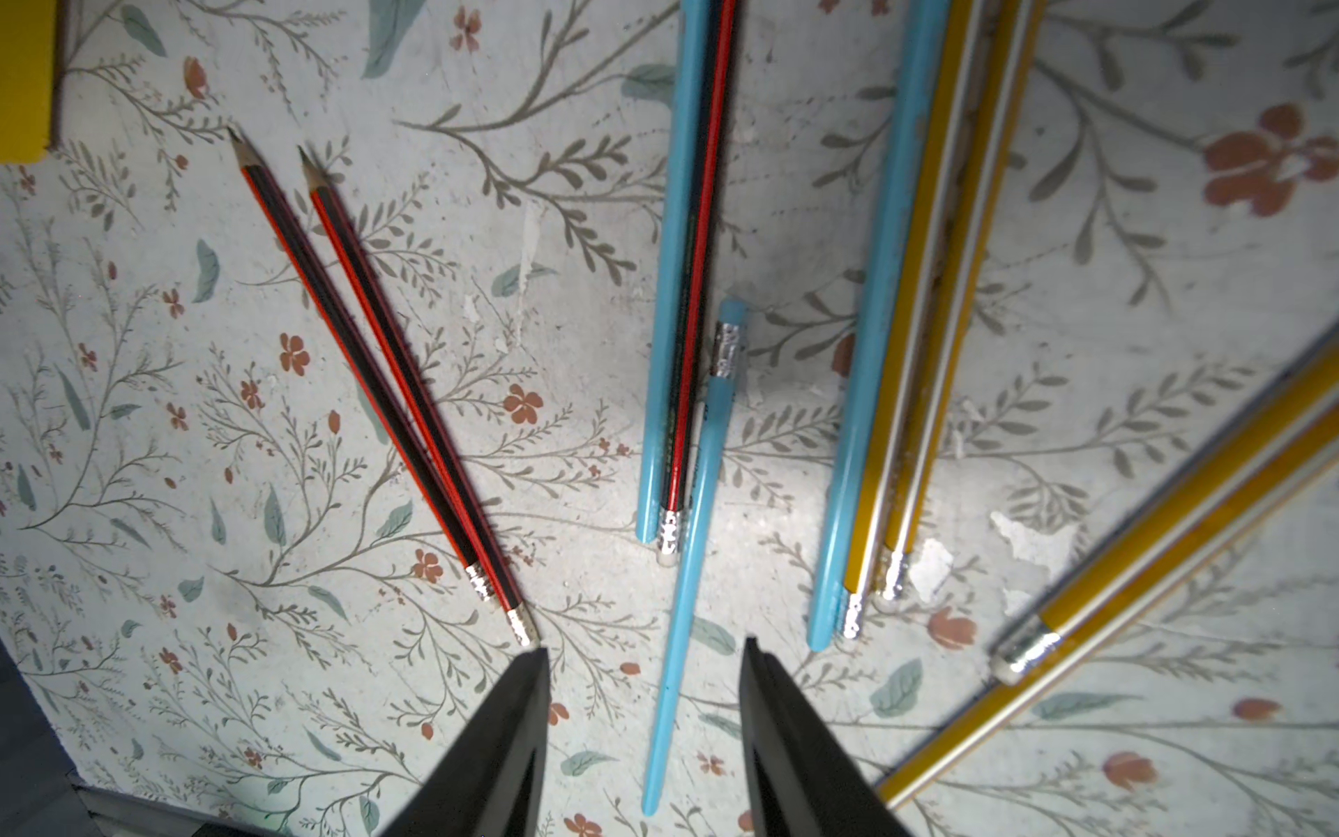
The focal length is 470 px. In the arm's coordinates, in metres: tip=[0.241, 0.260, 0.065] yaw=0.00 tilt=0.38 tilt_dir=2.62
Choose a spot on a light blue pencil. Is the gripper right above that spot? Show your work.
Light blue pencil: pixel (657, 446)
Where the gripper would land: (712, 532)
Gap right in the picture ≈ -0.017 m
Gap up in the picture ≈ 0.027 m
Picture right, in the arm's axes = (cos(yaw), sin(yaw)) = (cos(0.00), sin(0.00)) = (1.000, 0.000)
Picture up, in the arm's axes = (-sin(yaw), cos(yaw)) = (0.000, 1.000)
Move = gap right × picture right + gap up × picture up = -0.017 × (1.000, 0.000) + 0.027 × (0.000, 1.000) = (-0.017, 0.027) m
Goal = tip + move = (0.241, 0.260) + (-0.017, 0.027) = (0.224, 0.287) m
Length of the move = √((-0.017)² + 0.027²) = 0.032 m
Lined up (within 0.02 m)? 0.032 ≥ 0.02, so no
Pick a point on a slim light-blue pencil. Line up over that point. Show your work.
Slim light-blue pencil: pixel (918, 36)
Where the gripper would land: (712, 532)
Gap right in the picture ≈ 0.040 m
Gap up in the picture ≈ 0.118 m
Picture right, in the arm's axes = (cos(yaw), sin(yaw)) = (cos(0.00), sin(0.00)) = (1.000, 0.000)
Picture up, in the arm's axes = (-sin(yaw), cos(yaw)) = (0.000, 1.000)
Move = gap right × picture right + gap up × picture up = 0.040 × (1.000, 0.000) + 0.118 × (0.000, 1.000) = (0.040, 0.118) m
Goal = tip + move = (0.241, 0.260) + (0.040, 0.118) = (0.281, 0.378) m
Length of the move = √(0.040² + 0.118²) = 0.125 m
Lined up before the move (within 0.02 m)? 0.125 ≥ 0.02, so no
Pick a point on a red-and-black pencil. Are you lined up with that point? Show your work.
Red-and-black pencil: pixel (328, 204)
Where the gripper would land: (712, 532)
Gap right in the picture ≈ -0.131 m
Gap up in the picture ≈ 0.093 m
Picture right, in the arm's axes = (cos(yaw), sin(yaw)) = (cos(0.00), sin(0.00)) = (1.000, 0.000)
Picture up, in the arm's axes = (-sin(yaw), cos(yaw)) = (0.000, 1.000)
Move = gap right × picture right + gap up × picture up = -0.131 × (1.000, 0.000) + 0.093 × (0.000, 1.000) = (-0.131, 0.093) m
Goal = tip + move = (0.241, 0.260) + (-0.131, 0.093) = (0.110, 0.353) m
Length of the move = √((-0.131)² + 0.093²) = 0.161 m
Lined up (within 0.02 m)? 0.161 ≥ 0.02, so no
